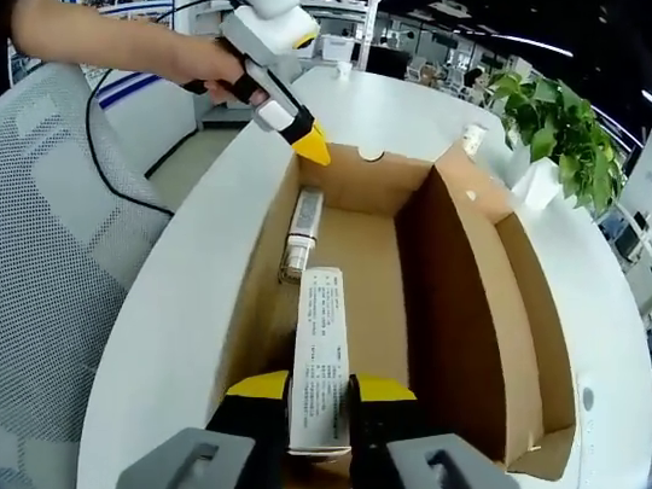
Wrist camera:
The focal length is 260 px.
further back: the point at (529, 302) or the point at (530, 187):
The point at (530, 187)
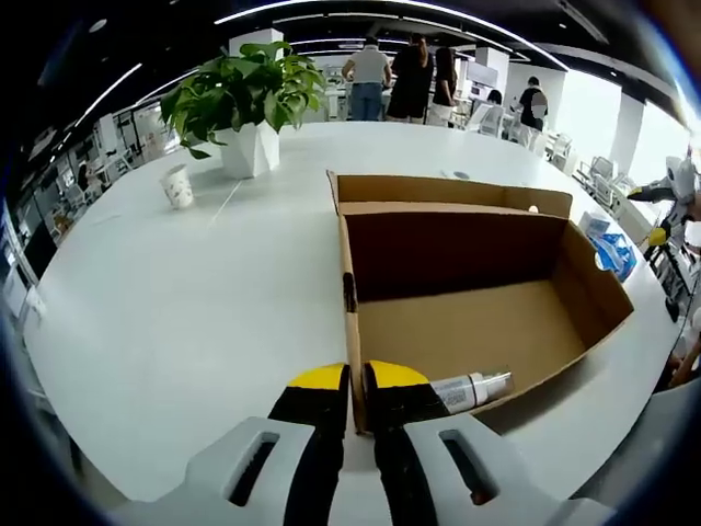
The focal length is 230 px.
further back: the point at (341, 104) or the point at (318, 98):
The point at (341, 104)
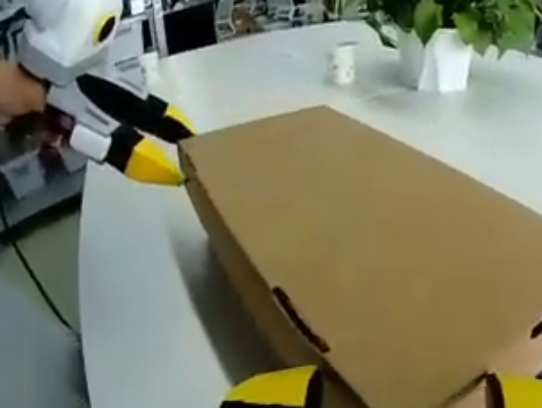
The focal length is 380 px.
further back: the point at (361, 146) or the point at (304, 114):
The point at (304, 114)
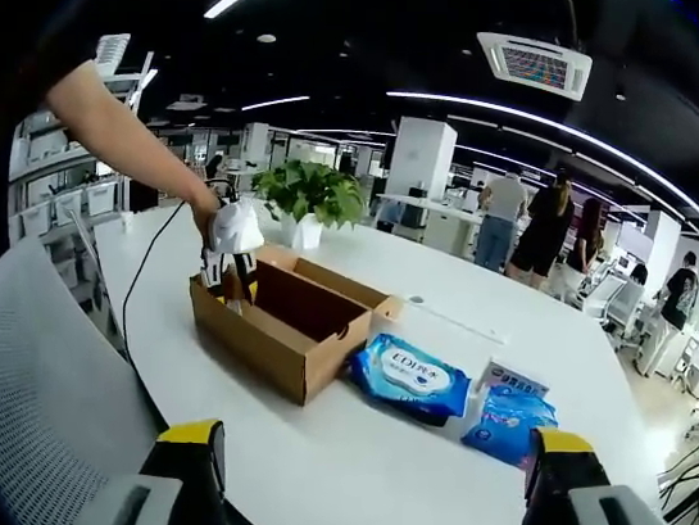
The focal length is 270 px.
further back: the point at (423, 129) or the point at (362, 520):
The point at (423, 129)
